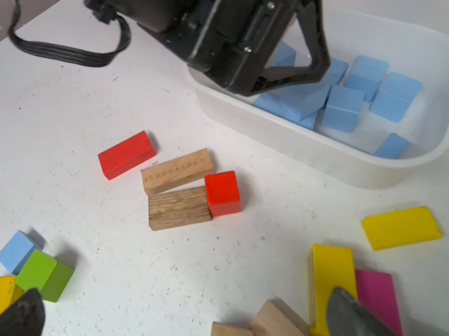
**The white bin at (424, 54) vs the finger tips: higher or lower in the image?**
higher

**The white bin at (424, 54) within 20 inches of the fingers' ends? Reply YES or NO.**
YES

